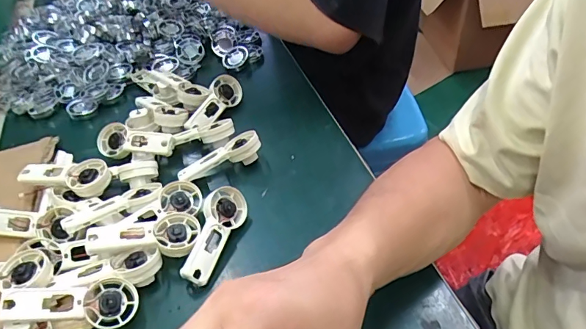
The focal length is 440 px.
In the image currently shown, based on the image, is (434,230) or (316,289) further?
(434,230)

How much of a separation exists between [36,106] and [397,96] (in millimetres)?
606

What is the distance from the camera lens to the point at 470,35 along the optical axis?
165.1 cm

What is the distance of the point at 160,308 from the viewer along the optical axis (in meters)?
0.37

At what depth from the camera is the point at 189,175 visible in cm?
45.4

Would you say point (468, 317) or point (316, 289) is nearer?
point (316, 289)

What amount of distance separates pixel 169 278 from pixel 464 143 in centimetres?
28.4

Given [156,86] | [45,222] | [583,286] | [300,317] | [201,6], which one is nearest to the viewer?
[300,317]

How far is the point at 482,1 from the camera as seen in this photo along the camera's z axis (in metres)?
1.44

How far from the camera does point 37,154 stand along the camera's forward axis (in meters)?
0.50

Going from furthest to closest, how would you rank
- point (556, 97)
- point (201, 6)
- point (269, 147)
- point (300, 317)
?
point (201, 6), point (269, 147), point (556, 97), point (300, 317)

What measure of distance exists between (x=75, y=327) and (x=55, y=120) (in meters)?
0.33

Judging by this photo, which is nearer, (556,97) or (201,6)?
(556,97)

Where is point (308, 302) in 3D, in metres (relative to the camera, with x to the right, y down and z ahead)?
(0.007, 0.066, 0.208)

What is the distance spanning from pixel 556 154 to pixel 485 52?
1.57m

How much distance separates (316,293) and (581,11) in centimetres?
24.2

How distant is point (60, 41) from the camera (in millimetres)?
656

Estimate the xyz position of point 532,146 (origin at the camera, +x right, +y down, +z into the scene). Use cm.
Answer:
(18.0, -1.4, 32.9)

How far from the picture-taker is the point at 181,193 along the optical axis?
425mm

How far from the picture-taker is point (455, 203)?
35.4 centimetres

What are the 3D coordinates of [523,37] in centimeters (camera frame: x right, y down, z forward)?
(17.7, -9.7, 33.5)

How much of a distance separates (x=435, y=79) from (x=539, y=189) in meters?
1.42

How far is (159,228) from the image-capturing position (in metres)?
0.39
